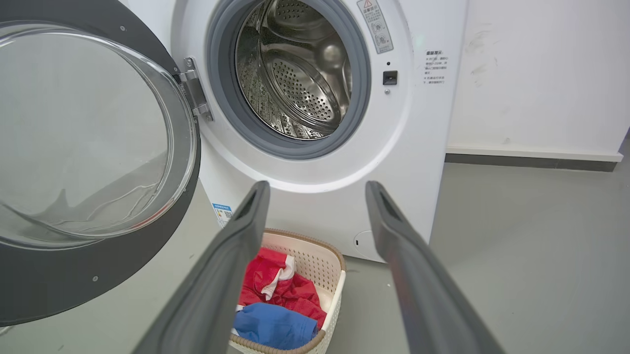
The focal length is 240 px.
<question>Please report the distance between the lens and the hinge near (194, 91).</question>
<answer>approx. 21.3 inches</answer>
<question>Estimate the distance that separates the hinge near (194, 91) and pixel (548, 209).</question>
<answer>approx. 42.1 inches</answer>
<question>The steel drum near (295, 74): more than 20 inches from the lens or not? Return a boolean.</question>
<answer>true</answer>
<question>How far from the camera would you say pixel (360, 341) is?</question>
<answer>approx. 20.0 inches</answer>
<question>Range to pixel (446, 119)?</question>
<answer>approx. 15.1 inches</answer>
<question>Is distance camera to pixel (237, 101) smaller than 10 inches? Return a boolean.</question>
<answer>false</answer>
